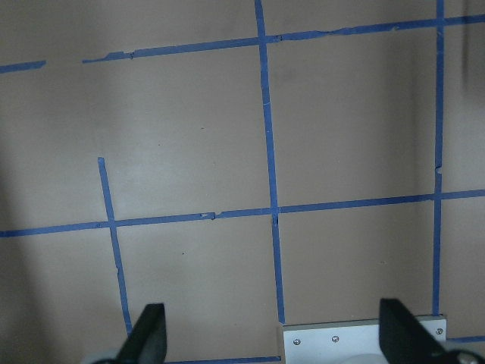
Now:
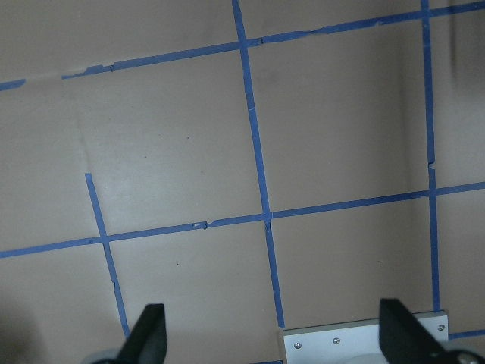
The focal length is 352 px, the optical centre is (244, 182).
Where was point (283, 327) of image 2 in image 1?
[283, 322]
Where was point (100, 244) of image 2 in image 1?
[107, 229]
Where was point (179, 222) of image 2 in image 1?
[188, 211]
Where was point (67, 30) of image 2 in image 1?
[92, 16]
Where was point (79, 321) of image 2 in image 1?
[81, 306]
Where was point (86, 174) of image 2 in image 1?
[99, 158]
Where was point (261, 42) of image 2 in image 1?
[279, 39]
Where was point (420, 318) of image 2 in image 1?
[419, 320]
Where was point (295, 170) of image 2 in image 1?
[305, 166]
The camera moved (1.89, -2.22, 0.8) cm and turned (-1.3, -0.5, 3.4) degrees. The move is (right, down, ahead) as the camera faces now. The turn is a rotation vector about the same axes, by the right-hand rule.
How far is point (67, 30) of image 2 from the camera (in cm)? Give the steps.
Match in image 1: (92, 16)
Lens distortion: small
Corrected for the turn = (92, 16) rotated by (1.3, 0.5, -3.4) degrees = (84, 16)
Parallax in x = 84 - 67 = 17 px
Pixels from centre = 84 - 244 = -160 px
Depth = (focal length * move right - pixels from centre * move ahead) / parallax = (352 * 1.89 - (-160) * 0.8) / 17 = (665.28 - (-128)) / 17 = 793.28 / 17 = 46.7 cm
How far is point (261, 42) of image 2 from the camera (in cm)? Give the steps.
Match in image 1: (279, 39)
Lens distortion: small
Corrected for the turn = (279, 39) rotated by (1.3, 0.5, -3.4) degrees = (274, 28)
Parallax in y = 28 - 42 = -14 px
Pixels from centre = 28 - 182 = -154 px
Depth = (focal length * move down - pixels from centre * move ahead) / parallax = (352 * (-2.22) - (-154) * 0.8) / (-14) = (-781.44 - (-123.2)) / (-14) = -658.24 / (-14) = 47.0 cm
